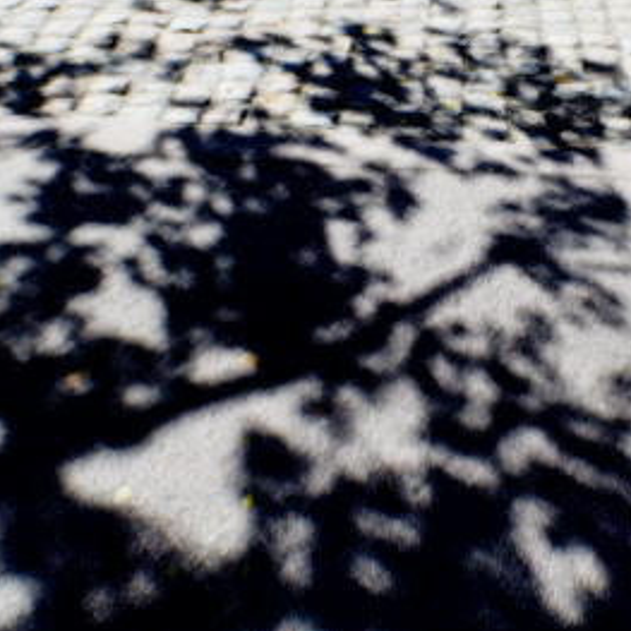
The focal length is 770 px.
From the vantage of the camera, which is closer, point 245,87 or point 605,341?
point 605,341

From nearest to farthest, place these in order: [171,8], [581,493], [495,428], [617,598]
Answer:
[617,598] → [581,493] → [495,428] → [171,8]

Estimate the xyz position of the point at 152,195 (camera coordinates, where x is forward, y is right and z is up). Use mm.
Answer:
(5752, -1114, 897)

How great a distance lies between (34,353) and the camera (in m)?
4.96

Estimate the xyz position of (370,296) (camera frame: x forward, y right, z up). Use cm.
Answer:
(495, 37, 14)

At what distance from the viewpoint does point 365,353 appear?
468cm

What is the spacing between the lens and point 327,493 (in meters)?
4.19

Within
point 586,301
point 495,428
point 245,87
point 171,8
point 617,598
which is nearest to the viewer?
point 617,598

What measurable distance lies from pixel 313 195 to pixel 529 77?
2294 millimetres

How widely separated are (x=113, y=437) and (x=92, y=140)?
2.67 meters

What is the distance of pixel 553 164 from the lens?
5559mm

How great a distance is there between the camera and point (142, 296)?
203 inches

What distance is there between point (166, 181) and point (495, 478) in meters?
3.21

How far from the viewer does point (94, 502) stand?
433 centimetres

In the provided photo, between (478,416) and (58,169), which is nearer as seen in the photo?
(478,416)

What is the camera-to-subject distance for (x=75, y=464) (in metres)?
4.48

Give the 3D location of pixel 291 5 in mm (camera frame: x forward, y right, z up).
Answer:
(7380, -251, 3071)

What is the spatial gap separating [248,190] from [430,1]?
3.20 meters

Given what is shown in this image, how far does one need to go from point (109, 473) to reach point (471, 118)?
3.59 m

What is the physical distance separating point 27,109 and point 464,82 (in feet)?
11.6

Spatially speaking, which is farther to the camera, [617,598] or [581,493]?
[581,493]

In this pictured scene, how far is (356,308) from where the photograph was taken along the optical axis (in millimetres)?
4901

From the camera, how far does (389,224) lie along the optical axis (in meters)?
5.34
